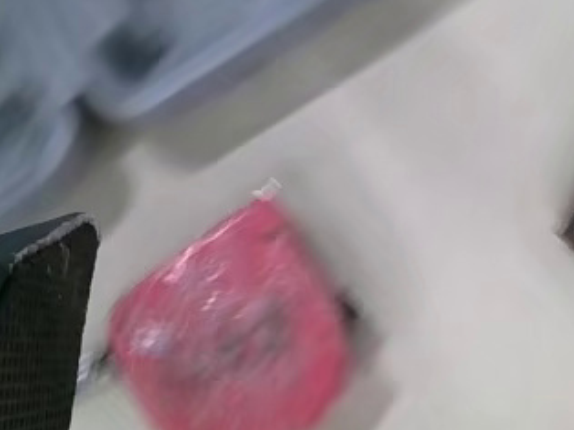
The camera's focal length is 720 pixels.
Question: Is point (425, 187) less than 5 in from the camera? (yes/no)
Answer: no

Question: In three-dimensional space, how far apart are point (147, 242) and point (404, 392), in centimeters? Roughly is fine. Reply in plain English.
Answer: Measured in 3D, the distance from point (147, 242) to point (404, 392) is 8 cm.

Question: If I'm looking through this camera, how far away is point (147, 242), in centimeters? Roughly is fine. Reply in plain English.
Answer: Measured from the camera, point (147, 242) is 21 cm away.

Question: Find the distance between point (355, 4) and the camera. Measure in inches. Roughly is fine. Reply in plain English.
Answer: The camera sees point (355, 4) at a depth of 8 in.

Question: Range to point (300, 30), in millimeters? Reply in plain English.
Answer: Point (300, 30) has a depth from the camera of 209 mm.

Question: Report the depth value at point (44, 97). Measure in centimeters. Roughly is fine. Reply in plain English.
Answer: From the lens, point (44, 97) is about 21 cm away.

